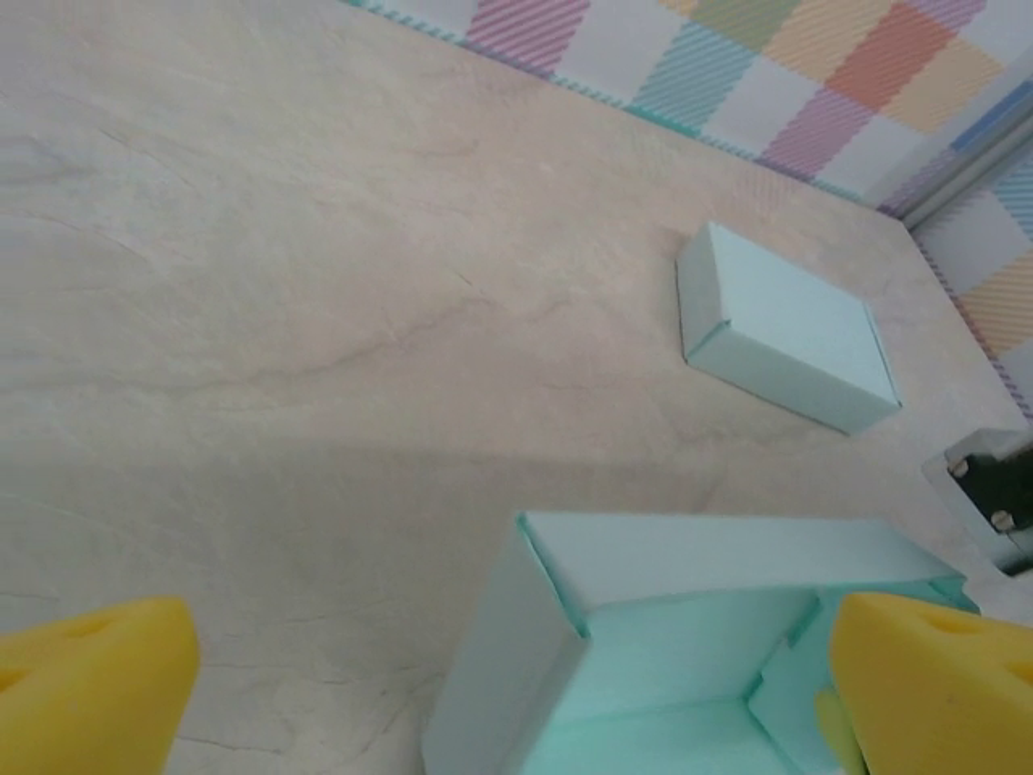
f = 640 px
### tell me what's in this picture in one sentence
Two yellow gripper fingers frame a beige marbled surface holding an open light teal box and a smaller-looking closed one, with colorful checkered material at the edge.

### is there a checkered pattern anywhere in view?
Yes, along the top and right

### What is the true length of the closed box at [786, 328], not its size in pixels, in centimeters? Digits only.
17.0

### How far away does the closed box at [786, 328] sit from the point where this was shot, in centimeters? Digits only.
41.4

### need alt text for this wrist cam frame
Yellow gripper fingers near an open pale teal box, with a similar closed box behind it on a marble-look surface.

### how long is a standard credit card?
A standard credit card is about 85.6 mm long.

